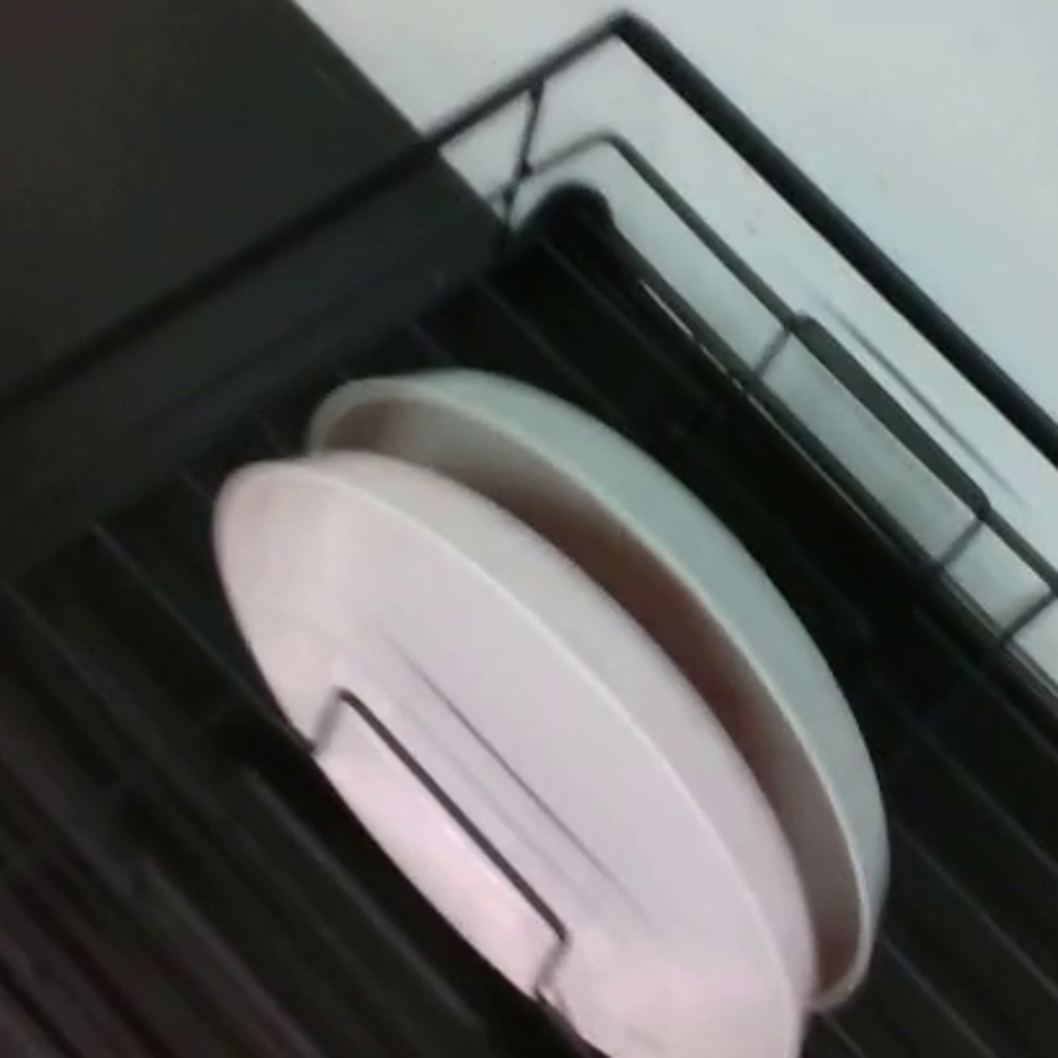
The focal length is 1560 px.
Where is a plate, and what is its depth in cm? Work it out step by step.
Location: (505, 438)
Opposite edges: (418, 376), (883, 889)
Size in the image = sqrt((883 - 418)**2 + (889 - 376)**2) = 692 px
Actual size ~ 15.7 cm
Depth = focal length * actual size / size in the image = 1560 * 15.7 / 692 = 35.4 cm
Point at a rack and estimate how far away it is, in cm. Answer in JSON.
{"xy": [151, 883], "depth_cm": 43.9}
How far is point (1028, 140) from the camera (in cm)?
41.4
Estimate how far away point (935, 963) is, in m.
0.49
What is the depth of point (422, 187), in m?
0.55
